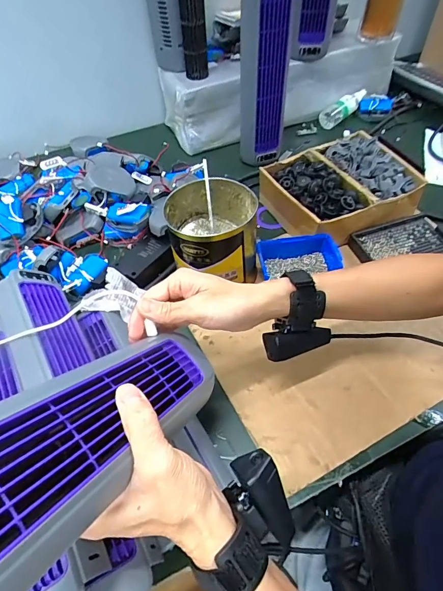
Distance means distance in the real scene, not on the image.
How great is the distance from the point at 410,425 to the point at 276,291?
0.230 metres

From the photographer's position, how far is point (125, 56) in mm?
792

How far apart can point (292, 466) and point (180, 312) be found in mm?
209

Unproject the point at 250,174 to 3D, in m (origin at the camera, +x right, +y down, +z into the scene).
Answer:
(0.057, -0.239, 0.737)

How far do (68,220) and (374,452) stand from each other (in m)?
0.557

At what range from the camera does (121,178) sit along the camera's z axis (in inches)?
24.75

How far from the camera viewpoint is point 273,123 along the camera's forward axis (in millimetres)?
706

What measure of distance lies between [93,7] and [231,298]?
85.2 centimetres

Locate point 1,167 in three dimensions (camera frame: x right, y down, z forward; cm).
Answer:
(-42.2, -24.5, 71.6)

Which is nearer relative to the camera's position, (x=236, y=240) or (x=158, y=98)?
(x=236, y=240)

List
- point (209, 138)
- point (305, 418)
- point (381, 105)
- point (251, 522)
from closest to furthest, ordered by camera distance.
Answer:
point (251, 522), point (305, 418), point (209, 138), point (381, 105)

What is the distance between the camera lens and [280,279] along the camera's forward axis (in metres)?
0.365

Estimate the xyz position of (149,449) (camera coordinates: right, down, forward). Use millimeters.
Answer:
(-44, 93, 226)

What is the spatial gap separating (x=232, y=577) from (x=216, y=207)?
44.2 cm

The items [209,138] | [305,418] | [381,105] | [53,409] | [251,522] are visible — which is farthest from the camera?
[381,105]

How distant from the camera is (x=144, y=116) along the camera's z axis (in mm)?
884

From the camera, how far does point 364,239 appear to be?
22.91 inches

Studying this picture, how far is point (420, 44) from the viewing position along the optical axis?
106.6cm

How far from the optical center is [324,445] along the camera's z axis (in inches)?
16.11

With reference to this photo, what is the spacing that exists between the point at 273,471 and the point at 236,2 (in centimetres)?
86.5

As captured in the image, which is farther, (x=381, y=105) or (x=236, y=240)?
(x=381, y=105)

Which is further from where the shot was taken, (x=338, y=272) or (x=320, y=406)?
(x=320, y=406)

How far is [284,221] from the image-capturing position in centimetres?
61.5
